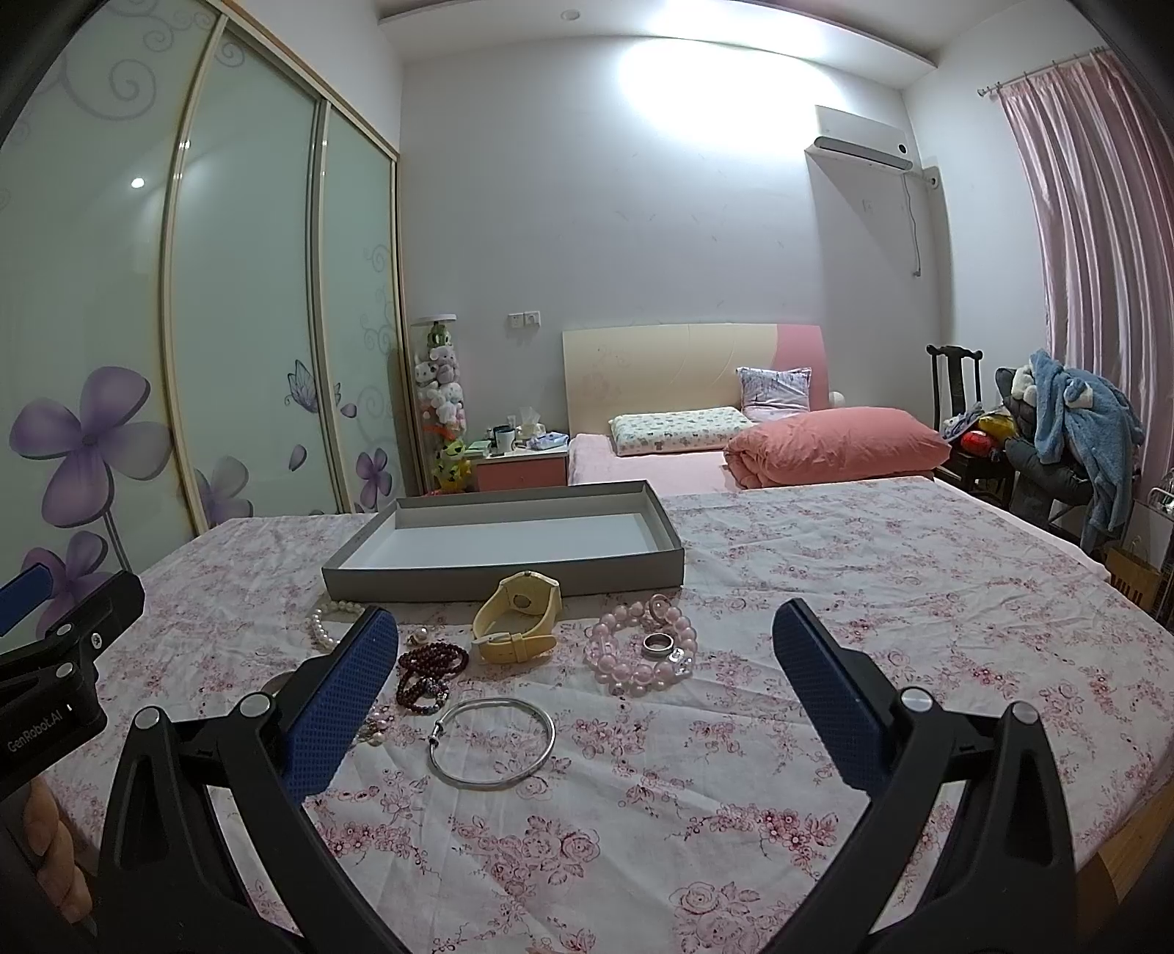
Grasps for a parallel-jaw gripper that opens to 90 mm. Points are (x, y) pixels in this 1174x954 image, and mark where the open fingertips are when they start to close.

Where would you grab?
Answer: [[650, 640], [710, 620]]

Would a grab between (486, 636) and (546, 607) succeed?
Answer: No

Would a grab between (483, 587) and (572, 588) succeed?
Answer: No

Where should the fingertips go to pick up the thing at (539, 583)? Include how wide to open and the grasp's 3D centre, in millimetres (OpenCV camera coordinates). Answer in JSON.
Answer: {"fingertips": [[460, 634], [576, 616]], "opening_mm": 85, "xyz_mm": [-49, 107, 310]}

